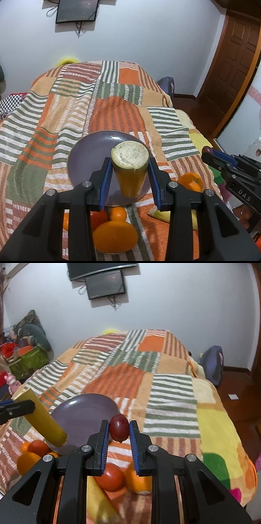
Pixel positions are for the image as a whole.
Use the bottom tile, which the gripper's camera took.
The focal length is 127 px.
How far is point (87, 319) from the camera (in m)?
1.24
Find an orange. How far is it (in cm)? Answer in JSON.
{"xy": [139, 481], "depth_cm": 14.4}
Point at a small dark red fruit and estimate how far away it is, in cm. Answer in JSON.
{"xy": [118, 427], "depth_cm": 11.0}
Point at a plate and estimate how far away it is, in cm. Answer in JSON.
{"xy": [84, 414], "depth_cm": 31.1}
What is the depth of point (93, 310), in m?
1.15
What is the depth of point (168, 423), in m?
0.25
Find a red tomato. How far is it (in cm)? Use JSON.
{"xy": [110, 477], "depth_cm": 15.3}
